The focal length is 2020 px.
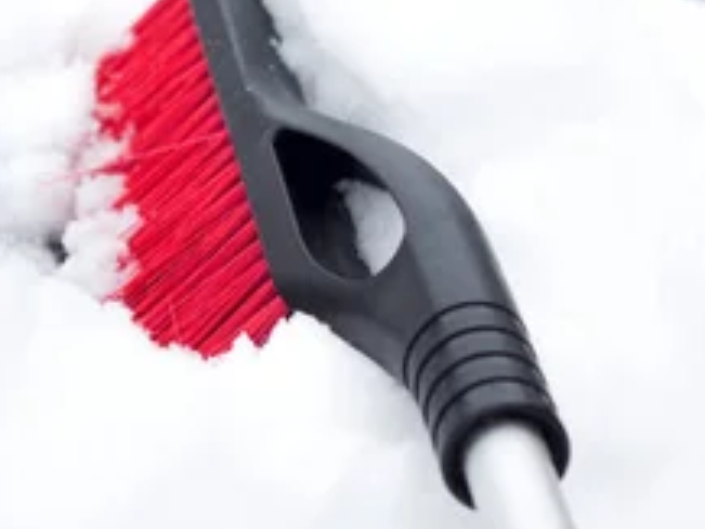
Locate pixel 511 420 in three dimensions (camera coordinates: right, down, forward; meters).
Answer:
(0.06, 0.06, 0.73)

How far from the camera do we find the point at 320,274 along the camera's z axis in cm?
82

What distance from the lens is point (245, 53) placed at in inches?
35.8

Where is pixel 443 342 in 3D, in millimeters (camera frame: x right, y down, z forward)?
(33, 29, 747)

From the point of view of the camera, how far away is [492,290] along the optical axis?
76 cm

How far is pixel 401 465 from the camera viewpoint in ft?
2.49

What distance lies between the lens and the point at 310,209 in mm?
871

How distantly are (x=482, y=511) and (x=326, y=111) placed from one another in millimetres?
255

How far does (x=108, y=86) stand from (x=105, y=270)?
0.12m

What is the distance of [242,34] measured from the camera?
3.01 feet

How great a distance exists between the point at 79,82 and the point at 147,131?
0.18ft

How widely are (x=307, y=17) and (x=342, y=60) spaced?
37 millimetres

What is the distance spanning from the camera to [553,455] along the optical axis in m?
0.74

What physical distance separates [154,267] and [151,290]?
0.01 m

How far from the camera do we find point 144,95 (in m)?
0.95

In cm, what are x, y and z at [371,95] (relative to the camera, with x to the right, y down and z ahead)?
(1, -7, 89)

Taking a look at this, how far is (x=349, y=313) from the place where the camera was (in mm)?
806
